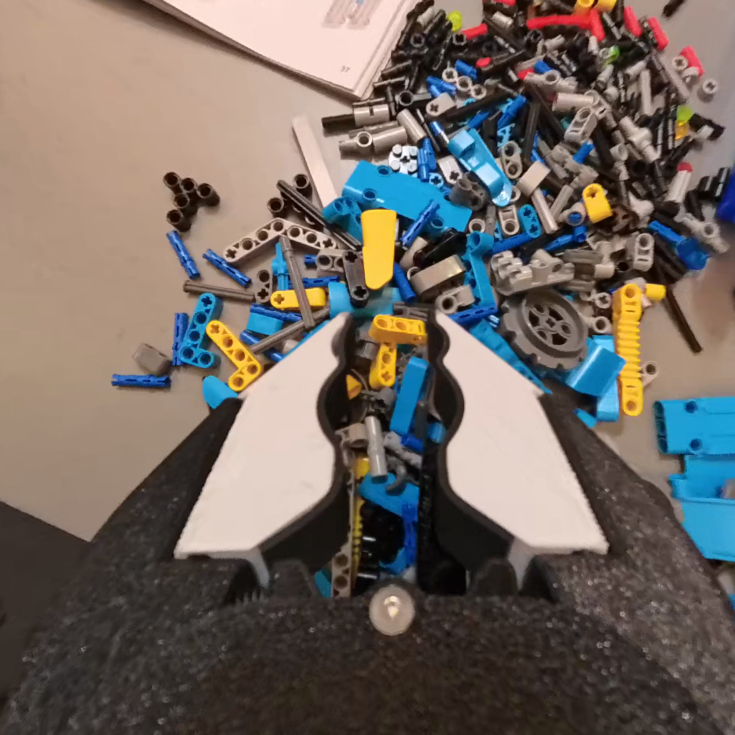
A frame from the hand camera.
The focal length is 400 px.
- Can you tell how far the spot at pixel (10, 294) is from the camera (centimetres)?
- About 19.3 centimetres from the camera.
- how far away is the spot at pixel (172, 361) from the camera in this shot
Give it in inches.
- 7.2 inches from the camera.
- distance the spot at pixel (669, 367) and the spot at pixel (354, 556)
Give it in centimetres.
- ~16.1 centimetres
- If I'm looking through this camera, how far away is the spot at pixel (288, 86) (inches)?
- Maybe 7.6 inches.
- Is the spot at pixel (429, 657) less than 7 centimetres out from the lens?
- yes
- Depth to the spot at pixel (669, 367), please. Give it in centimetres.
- Depth: 17.0 centimetres.
